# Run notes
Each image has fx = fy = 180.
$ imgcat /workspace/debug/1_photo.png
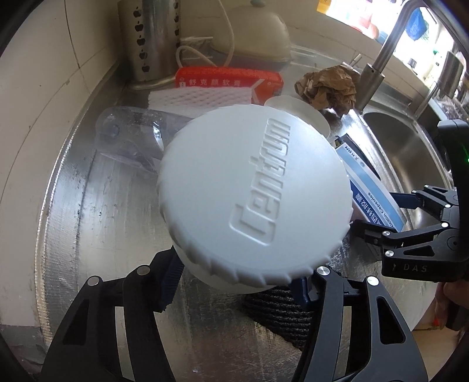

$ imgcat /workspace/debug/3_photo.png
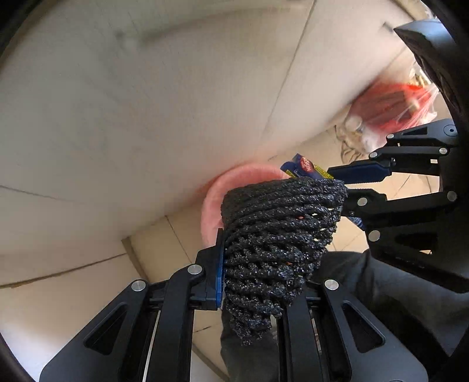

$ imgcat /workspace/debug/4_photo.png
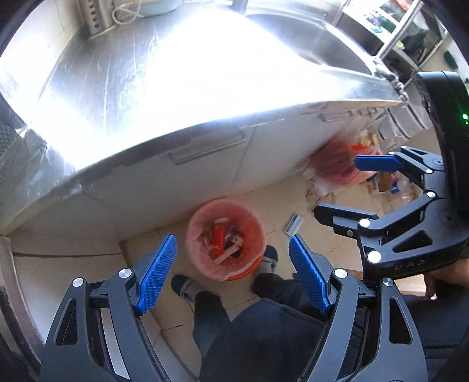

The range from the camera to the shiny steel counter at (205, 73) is 0.210 m.
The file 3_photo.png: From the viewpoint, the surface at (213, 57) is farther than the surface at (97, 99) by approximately 0.026 m.
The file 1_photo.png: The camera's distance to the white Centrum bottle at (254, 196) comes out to 0.060 m.
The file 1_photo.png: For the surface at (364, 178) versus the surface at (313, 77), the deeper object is the surface at (313, 77).
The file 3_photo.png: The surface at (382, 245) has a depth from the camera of 0.064 m.
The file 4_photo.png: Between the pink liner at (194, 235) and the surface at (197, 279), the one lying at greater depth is the surface at (197, 279).
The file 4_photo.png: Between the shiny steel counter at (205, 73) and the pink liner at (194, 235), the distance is 0.581 m.
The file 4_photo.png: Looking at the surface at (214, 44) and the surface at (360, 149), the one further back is the surface at (360, 149).
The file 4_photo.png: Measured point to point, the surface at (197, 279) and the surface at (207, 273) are 0.289 m apart.
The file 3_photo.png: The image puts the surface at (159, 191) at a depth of 0.365 m.
